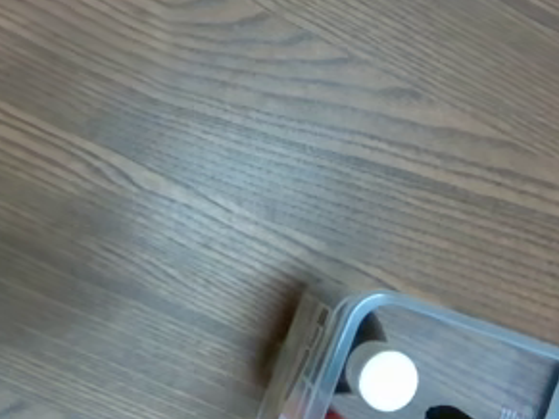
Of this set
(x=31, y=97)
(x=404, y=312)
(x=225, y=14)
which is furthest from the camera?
(x=404, y=312)

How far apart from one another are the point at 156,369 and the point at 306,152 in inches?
6.65

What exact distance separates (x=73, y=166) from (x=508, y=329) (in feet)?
1.045

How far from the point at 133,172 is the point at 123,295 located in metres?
0.077

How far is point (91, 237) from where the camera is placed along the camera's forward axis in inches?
14.68

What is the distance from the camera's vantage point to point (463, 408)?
1.486 feet

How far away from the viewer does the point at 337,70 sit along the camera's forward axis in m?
0.415

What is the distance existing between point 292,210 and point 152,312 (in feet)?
0.364

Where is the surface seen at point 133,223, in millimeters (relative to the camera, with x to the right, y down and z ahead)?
(-91, 9, 380)

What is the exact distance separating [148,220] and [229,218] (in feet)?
0.169

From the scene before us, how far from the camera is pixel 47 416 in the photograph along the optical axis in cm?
37.0

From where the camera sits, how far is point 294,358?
38.2 cm

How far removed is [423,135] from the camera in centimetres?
43.5

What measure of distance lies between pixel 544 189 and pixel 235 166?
0.731ft

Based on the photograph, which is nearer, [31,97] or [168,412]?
[31,97]

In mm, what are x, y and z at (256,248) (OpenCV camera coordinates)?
(-16, 25, 404)

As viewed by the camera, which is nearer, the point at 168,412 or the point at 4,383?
the point at 4,383

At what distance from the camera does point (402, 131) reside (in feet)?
1.412

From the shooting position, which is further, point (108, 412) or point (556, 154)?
point (556, 154)

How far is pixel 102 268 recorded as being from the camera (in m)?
0.376

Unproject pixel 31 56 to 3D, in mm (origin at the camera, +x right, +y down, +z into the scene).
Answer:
(-149, -92, 358)

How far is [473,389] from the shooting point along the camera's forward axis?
0.454 metres

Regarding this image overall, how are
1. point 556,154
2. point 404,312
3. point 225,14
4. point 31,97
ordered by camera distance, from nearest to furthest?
point 31,97 → point 225,14 → point 404,312 → point 556,154
